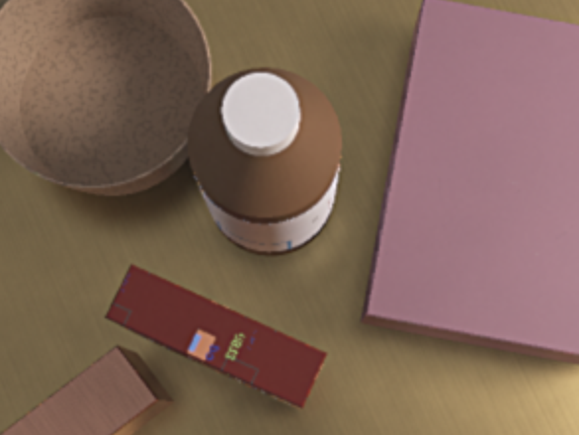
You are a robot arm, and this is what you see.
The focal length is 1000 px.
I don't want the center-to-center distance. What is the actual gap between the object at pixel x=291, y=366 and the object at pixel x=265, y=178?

4.0 centimetres.

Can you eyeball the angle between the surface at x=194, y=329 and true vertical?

90 degrees.

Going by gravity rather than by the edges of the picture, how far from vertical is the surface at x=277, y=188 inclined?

35 degrees.

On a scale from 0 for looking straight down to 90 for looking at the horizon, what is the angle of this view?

11 degrees.

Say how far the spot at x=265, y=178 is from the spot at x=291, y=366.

7.9 centimetres.

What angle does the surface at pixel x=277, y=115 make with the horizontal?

0 degrees.

